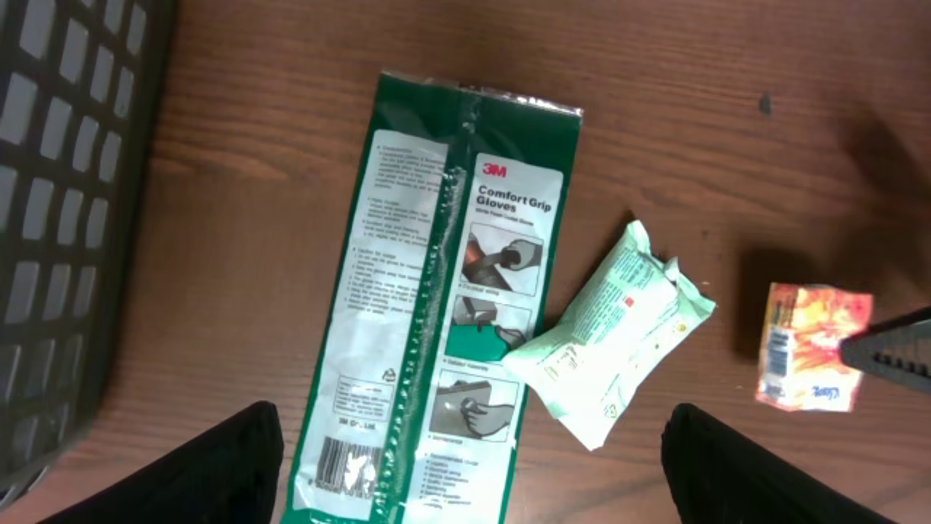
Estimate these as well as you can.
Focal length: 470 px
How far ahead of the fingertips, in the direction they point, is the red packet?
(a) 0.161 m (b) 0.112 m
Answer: a
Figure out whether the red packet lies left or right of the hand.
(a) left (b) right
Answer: b
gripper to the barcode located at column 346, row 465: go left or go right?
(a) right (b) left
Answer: b
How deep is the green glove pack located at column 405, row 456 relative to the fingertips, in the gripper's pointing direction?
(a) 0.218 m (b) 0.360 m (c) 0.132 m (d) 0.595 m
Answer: c
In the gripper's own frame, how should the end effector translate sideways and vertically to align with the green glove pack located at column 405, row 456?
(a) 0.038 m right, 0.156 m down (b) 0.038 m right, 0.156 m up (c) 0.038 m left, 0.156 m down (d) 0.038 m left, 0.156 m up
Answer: c
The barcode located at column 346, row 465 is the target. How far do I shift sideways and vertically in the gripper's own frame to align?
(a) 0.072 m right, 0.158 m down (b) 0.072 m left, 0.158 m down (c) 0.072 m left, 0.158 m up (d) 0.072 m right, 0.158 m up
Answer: b
